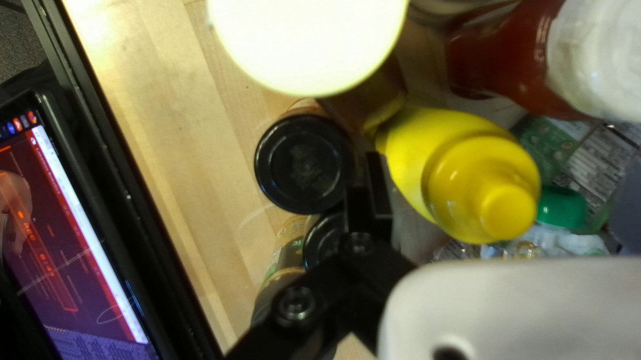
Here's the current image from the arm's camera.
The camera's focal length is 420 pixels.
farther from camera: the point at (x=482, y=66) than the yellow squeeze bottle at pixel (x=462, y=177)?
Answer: Yes.
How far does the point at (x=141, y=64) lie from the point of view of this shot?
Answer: 27.2 cm.
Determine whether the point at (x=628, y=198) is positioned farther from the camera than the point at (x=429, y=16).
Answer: No.
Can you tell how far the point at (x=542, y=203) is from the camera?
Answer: 23.0 cm.
